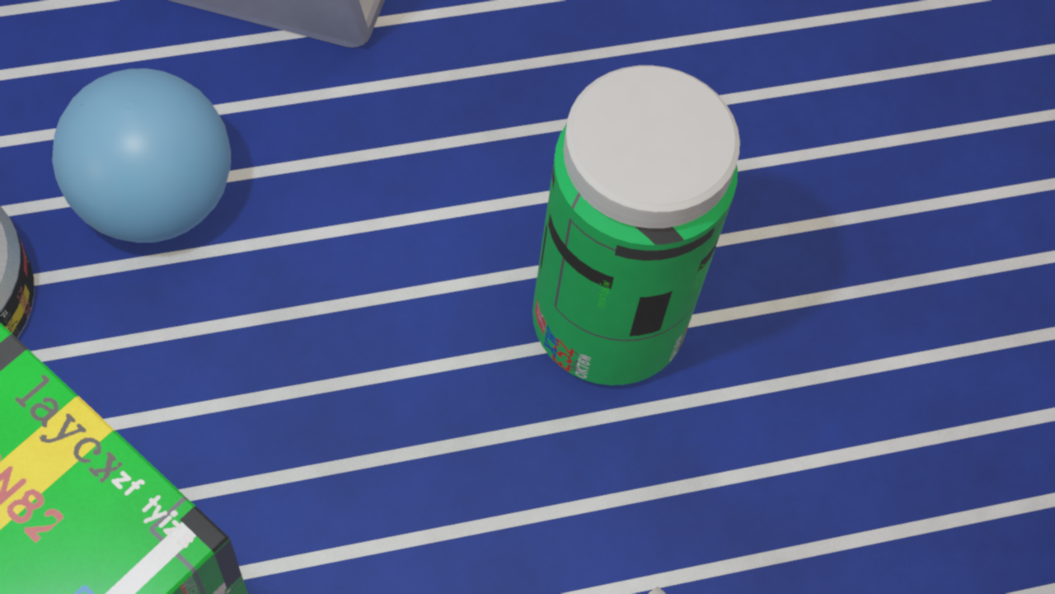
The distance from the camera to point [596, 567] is 61 centimeters.
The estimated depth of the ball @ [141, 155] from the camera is 61 centimeters.
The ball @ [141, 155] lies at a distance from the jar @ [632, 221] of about 21 centimeters.
